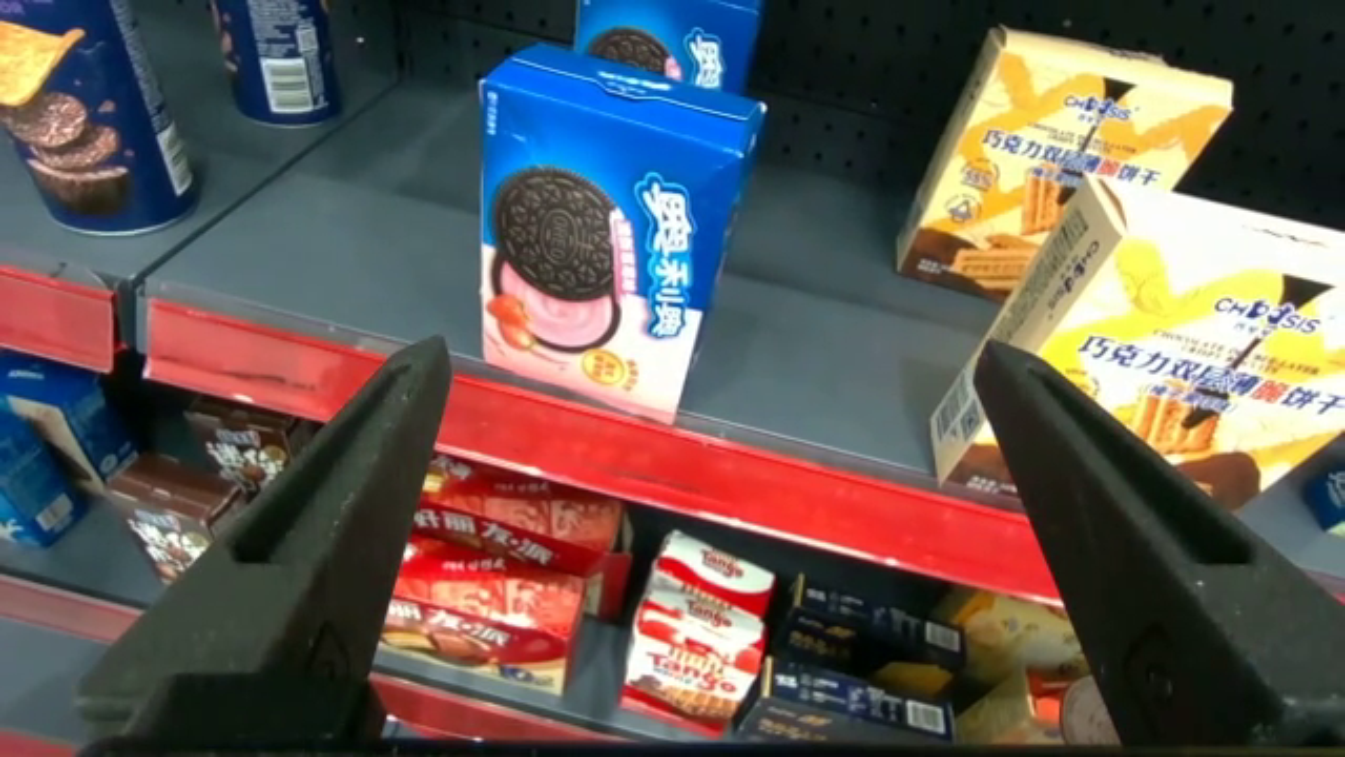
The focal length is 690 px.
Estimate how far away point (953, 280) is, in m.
0.456
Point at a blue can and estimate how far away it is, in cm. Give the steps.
Position in the image: (274, 30)
Edges: (225, 67), (333, 52)
Size in pixels = √((333 - 225)² + (67 - 52)²) = 109 px
Real size ≈ 6.7 cm
Depth = focal length · real size / size in pixels = 690 · 6.7 / 109 = 42.4 cm
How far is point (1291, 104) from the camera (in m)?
0.482
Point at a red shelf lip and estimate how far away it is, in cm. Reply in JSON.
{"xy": [57, 318], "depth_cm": 33.5}
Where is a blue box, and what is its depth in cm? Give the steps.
Position in the image: (679, 38)
Edges: (574, 46), (753, 46)
Size in pixels = 753 - 574 = 179 px
Real size ≈ 10.2 cm
Depth = focal length · real size / size in pixels = 690 · 10.2 / 179 = 39.3 cm
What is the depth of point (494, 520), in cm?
63.8
